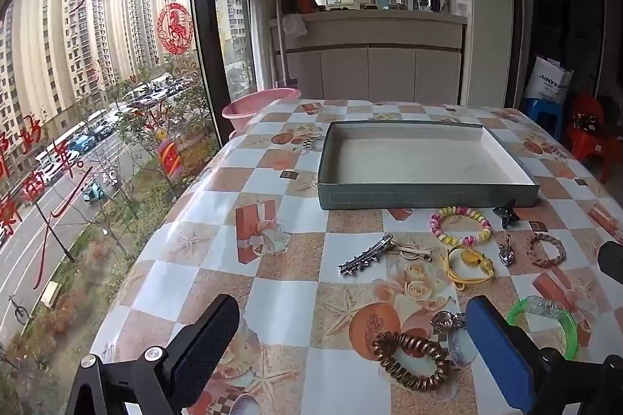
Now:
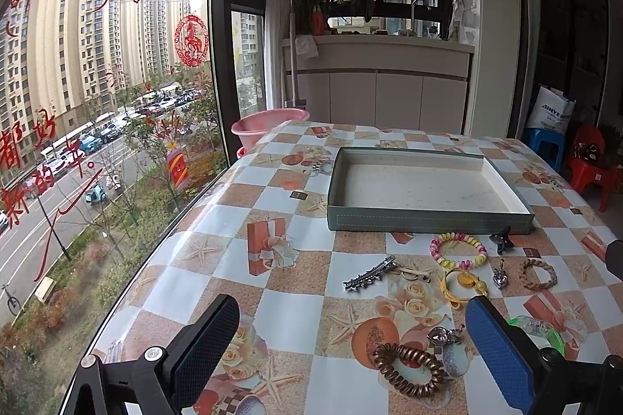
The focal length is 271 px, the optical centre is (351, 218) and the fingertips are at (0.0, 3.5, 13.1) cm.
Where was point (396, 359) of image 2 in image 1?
[398, 349]
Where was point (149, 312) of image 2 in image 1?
[139, 311]
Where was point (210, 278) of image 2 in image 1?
[198, 270]
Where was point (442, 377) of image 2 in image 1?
[448, 368]
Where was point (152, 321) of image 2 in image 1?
[143, 321]
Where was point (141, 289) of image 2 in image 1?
[130, 287]
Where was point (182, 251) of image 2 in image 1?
[170, 244]
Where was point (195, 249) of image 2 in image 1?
[183, 240]
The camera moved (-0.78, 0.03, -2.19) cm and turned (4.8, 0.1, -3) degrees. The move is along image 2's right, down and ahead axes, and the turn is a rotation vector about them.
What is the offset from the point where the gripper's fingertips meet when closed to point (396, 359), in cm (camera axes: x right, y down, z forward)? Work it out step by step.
Match in image 1: (398, 349)
Lens distortion: too large to triangulate
Depth ≈ 20.4 cm
Right of the camera ≈ 3.8 cm
Down from the camera ≈ 11.8 cm
From the fingertips = (right, down, depth) - fingertips = (3.8, 11.8, 20.4) - (0.0, 3.5, 13.1) = (3.8, 8.3, 7.3) cm
Is that point where the fingertips would close? no
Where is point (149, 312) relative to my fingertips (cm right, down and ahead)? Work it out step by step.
Match in image 1: (139, 311)
Lens distortion: too large to triangulate
Depth ≈ 21.0 cm
Right of the camera ≈ -20.8 cm
Down from the camera ≈ 9.7 cm
From the fingertips = (right, down, depth) - fingertips = (-20.8, 9.7, 21.0) - (0.0, 3.5, 13.1) = (-20.8, 6.2, 7.9) cm
Is that point where the fingertips would close? no
